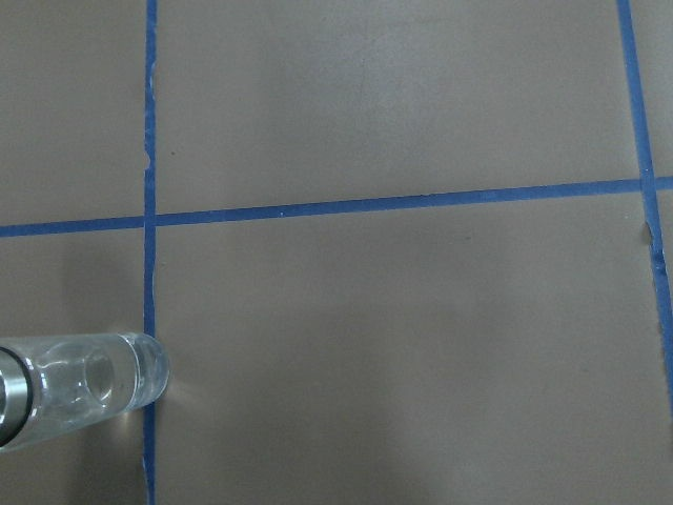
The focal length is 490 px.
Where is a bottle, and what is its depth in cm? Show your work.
Location: (66, 383)
Opposite edges: (81, 334), (85, 425)
Size in pixels = √((85 - 81)² + (425 - 334)²) = 91 px
Real size ≈ 5.6 cm
Distance = focal length · real size / size in pixels = 490 · 5.6 / 91 = 30.2 cm
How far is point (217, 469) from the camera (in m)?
0.384
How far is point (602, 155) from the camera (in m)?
0.385
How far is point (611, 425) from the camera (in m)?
0.361
